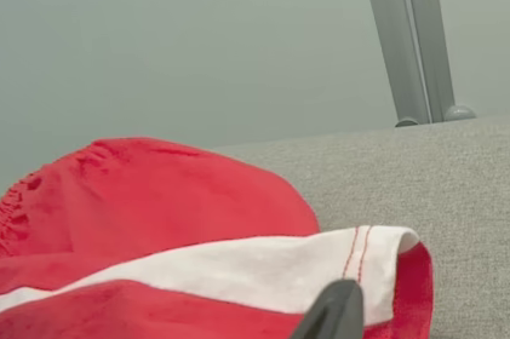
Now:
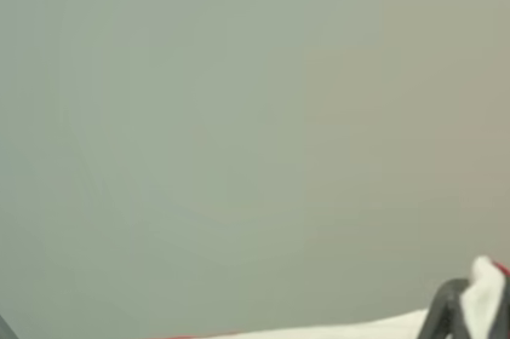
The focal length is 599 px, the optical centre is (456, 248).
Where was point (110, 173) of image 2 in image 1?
out of view
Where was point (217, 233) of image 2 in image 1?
out of view
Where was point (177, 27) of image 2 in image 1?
out of view
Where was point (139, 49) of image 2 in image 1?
out of view
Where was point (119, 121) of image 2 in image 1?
out of view
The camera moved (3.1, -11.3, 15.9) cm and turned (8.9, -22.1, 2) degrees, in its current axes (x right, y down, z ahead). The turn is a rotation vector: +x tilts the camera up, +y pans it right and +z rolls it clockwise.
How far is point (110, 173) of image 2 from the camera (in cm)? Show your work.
In image 1: out of view, so can't triangulate
Depth by eye ≈ 65.8 cm
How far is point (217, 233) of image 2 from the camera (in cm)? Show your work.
In image 1: out of view, so can't triangulate
Depth by eye ≈ 64.4 cm
